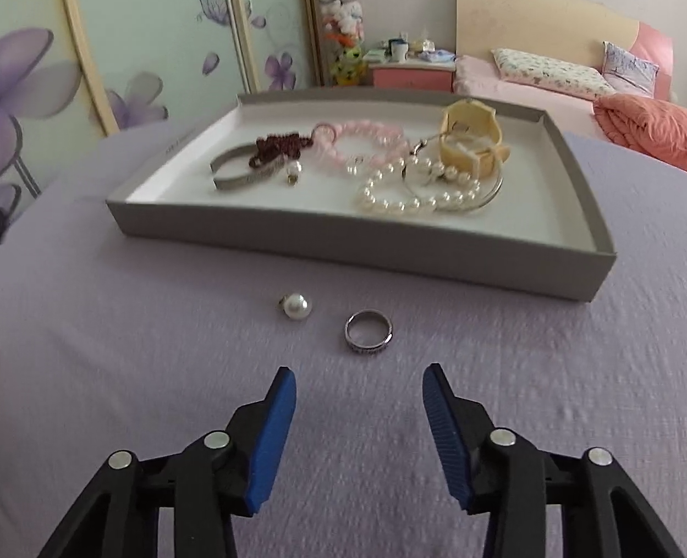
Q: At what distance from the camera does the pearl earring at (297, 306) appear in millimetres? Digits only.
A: 156
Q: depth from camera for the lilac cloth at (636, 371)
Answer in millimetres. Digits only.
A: 116
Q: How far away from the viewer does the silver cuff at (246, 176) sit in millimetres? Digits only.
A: 239
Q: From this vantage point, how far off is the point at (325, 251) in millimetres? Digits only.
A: 177
